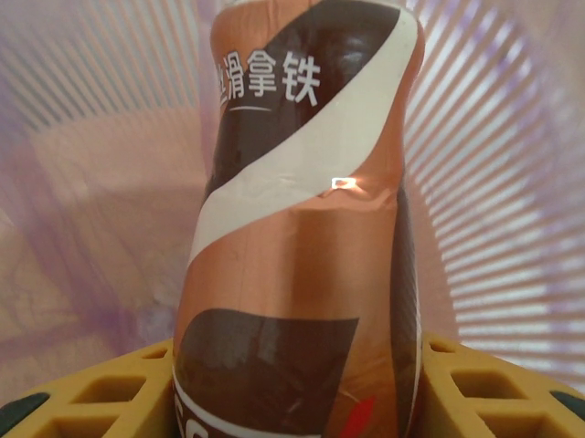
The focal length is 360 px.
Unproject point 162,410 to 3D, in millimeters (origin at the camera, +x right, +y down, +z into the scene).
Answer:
(-22, 33, 61)

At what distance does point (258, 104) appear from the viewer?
6.6 cm

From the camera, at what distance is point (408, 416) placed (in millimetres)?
64

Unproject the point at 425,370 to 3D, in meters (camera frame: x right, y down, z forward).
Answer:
(0.027, 0.030, 0.070)

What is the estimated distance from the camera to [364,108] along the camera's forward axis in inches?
2.59

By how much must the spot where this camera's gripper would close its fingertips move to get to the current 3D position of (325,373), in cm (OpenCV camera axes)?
(0.4, -1.0, -3.7)

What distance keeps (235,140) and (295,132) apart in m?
0.01

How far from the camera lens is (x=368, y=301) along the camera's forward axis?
0.06 meters

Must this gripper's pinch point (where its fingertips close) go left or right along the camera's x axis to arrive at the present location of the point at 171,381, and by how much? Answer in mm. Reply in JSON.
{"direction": "left", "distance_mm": 24}

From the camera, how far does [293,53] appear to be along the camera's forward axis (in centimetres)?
6.5

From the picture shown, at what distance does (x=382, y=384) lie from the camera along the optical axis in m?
0.06

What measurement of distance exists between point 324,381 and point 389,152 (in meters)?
0.04

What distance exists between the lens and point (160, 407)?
61 millimetres

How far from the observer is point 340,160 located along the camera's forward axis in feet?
0.21

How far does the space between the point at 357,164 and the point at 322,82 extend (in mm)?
17

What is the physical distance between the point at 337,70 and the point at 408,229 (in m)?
0.03

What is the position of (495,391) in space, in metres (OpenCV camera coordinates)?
(0.039, 0.033, 0.067)

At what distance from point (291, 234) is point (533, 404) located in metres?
0.05

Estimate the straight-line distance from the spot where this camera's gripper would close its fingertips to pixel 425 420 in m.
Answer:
0.04

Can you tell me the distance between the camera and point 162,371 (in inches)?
2.83
